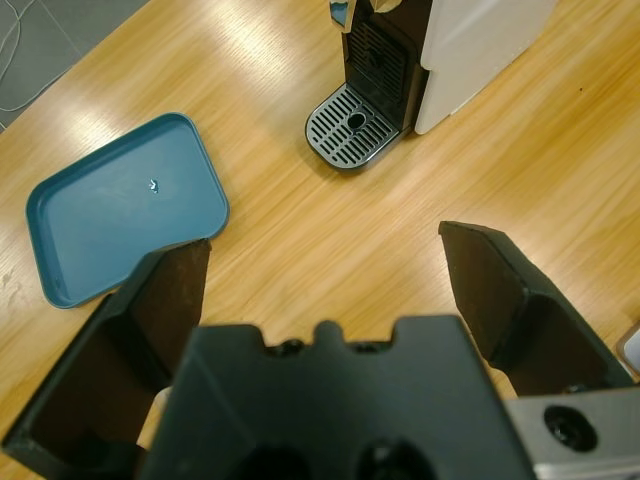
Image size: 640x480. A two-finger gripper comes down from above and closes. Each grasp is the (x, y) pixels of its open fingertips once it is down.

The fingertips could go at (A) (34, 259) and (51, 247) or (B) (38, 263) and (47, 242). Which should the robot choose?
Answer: A

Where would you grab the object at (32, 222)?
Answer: [[88, 151], [100, 171]]

